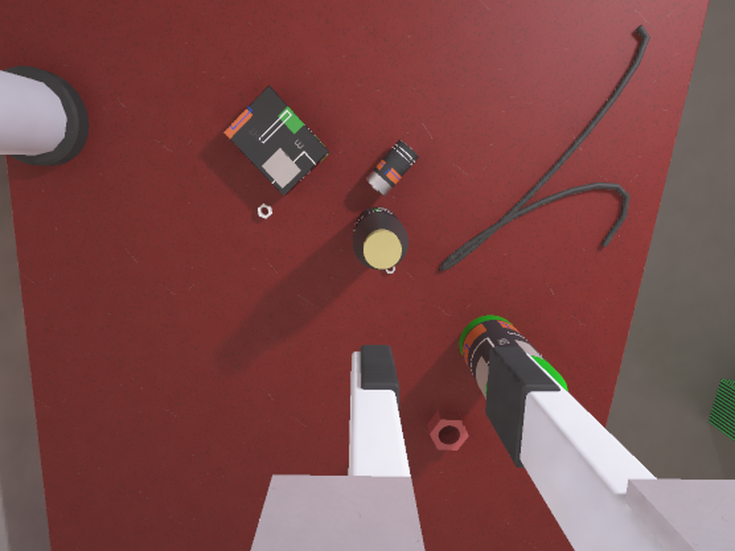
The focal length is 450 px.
Prompt: What is the depth value of the bottle at pixel column 380, row 238 (cm)?
Response: 35.5 centimetres

Prompt: What's the distance to the nut at pixel column 262, row 214 from the camera position (cm)?
Response: 46.5 centimetres

Prompt: Please verify whether the lens is less than 90 centimetres from the box at pixel column 276, row 140. Answer yes or no.
Response: yes

Prompt: Please tell me the depth of the point at column 284, row 438 as seen from the camera. (in cm)
Response: 53.1 centimetres

Prompt: Measure how far the nut at pixel column 262, row 214 and the box at pixel column 276, row 140 are from each other. (in cm)
Response: 7.8 centimetres

Prompt: Estimate the distance between the camera and the point at column 677, row 7. (in cm)
Response: 43.3 centimetres

Prompt: Compute the depth of the battery at pixel column 391, row 168 in camera coordinates. (in cm)
Response: 43.7 centimetres

